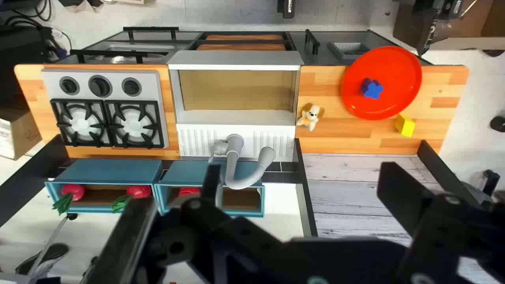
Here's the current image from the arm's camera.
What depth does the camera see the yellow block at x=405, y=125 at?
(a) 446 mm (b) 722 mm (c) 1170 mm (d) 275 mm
b
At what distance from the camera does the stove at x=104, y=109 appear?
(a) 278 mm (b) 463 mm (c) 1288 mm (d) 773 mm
d
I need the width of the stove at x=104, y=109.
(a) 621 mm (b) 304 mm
b
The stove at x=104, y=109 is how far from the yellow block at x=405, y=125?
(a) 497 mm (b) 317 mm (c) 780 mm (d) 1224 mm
c
